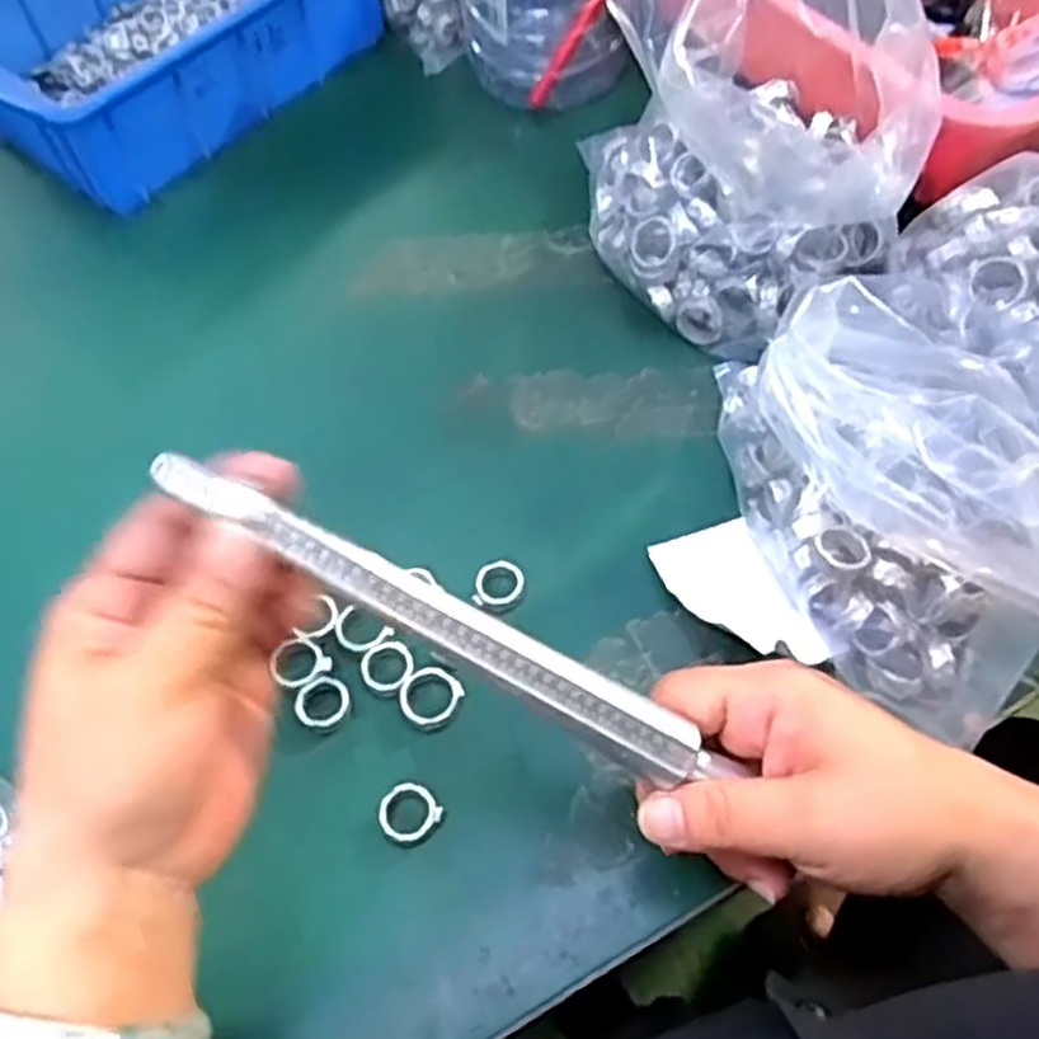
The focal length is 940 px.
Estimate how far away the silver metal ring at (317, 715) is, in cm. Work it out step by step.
Endpoints: (293, 704), (350, 704)
Real size ≈ 2.3 cm
Size in the image = 350 - 293 = 57 px
Depth = focal length × real size / size in the image = 940 × 2.3 / 57 = 37.9 cm
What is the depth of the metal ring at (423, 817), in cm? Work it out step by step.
Endpoints: (384, 836), (432, 793)
Real size ≈ 2.4 cm
Size in the image = √((432 - 384)² + (836 - 793)²) = 64 px
Depth = focal length × real size / size in the image = 940 × 2.4 / 64 = 35.2 cm
